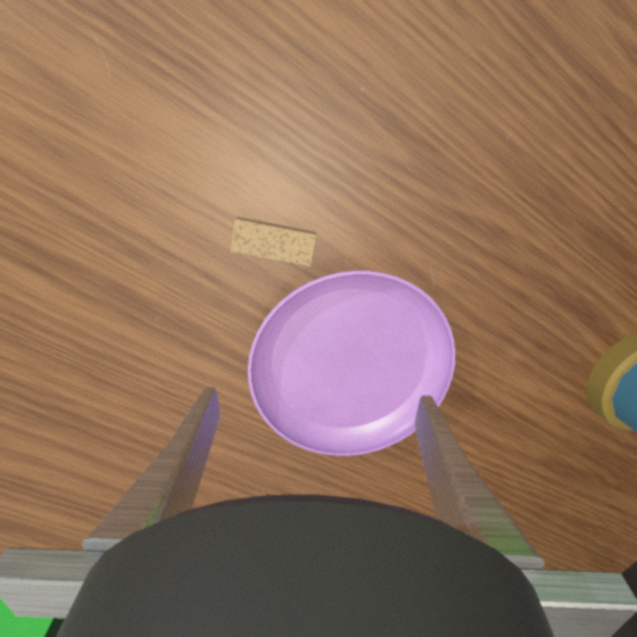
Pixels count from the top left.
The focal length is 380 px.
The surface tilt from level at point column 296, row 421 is 29°.
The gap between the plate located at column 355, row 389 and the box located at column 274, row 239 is 0.9 cm.
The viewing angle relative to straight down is 23°.
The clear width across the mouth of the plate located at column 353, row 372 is 15.0 cm.
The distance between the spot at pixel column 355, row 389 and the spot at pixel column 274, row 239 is 13.6 cm.
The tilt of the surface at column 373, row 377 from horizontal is 0°.
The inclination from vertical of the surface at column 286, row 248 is 90°.
